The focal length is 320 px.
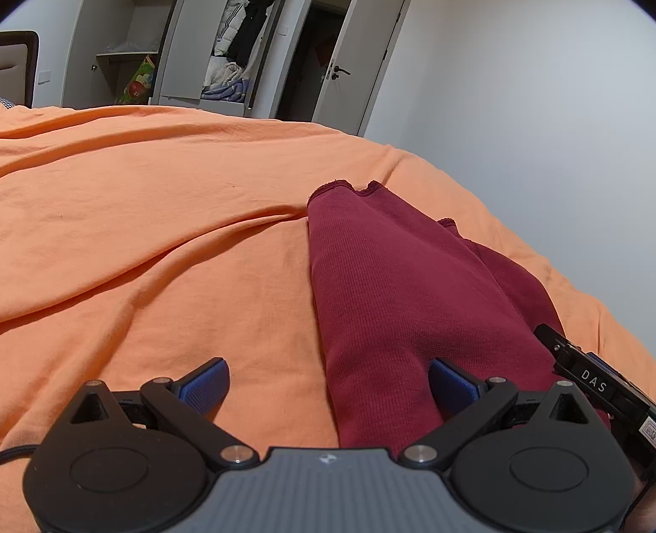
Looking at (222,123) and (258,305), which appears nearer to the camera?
(258,305)

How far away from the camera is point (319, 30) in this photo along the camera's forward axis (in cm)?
357.4

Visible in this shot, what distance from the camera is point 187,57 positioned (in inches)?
84.35

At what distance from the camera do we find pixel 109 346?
0.450ft

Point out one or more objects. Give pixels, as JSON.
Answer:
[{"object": "black bar", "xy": [595, 381]}, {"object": "small white sticker", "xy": [653, 434]}]

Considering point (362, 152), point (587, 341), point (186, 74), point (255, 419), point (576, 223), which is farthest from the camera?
point (186, 74)

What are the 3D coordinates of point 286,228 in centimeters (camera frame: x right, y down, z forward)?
(-3.8, -3.5, 28.3)

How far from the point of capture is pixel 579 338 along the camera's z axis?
10.13 inches

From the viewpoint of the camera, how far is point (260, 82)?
2.458 meters

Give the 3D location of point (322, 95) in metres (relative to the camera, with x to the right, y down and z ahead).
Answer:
(-0.041, -1.283, 2.103)

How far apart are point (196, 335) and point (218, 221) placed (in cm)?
11.0

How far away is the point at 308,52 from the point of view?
3.827 metres

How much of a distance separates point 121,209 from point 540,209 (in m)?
1.797

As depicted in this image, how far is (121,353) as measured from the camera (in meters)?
0.141

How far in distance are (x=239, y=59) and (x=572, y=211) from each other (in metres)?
2.842

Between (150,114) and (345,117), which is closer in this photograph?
(150,114)

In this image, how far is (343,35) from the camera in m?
1.839

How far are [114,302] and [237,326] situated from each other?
0.269 ft
